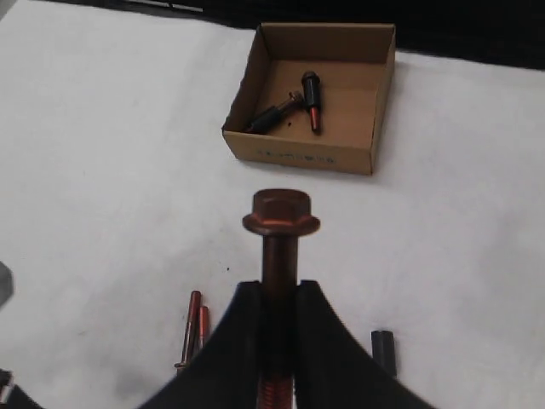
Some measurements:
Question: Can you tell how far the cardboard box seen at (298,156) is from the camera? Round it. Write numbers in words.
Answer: Forty-two centimetres.

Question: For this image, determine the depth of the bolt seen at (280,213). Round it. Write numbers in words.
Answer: Ten centimetres.

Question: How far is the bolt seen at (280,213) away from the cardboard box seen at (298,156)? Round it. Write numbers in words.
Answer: Thirty-two centimetres.

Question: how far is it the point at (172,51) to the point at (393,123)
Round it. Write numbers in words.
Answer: Thirty centimetres.

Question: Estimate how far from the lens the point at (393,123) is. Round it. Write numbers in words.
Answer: Forty-four centimetres.

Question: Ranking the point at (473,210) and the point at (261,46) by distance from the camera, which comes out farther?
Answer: The point at (261,46).

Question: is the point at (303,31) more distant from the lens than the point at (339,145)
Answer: Yes.

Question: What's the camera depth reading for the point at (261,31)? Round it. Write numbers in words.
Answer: Forty-seven centimetres.

